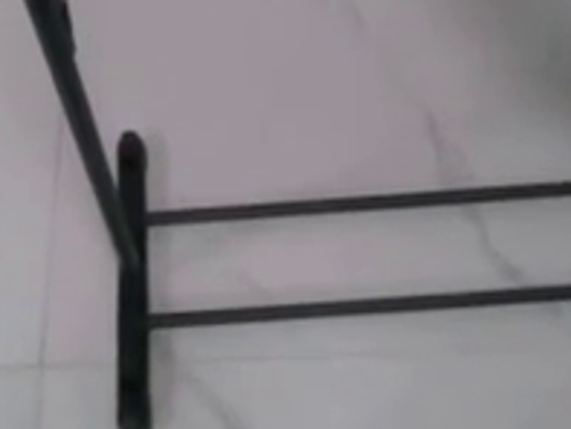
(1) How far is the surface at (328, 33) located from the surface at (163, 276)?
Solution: 44.5 centimetres
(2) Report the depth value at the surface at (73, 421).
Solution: 110.1 centimetres
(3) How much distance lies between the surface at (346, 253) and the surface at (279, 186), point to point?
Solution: 12.6 centimetres
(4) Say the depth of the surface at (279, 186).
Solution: 125.3 centimetres
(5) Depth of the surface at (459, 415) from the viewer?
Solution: 112.3 centimetres
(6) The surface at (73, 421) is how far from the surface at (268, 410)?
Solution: 22.6 centimetres
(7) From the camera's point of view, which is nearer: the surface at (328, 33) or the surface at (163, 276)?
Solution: the surface at (163, 276)
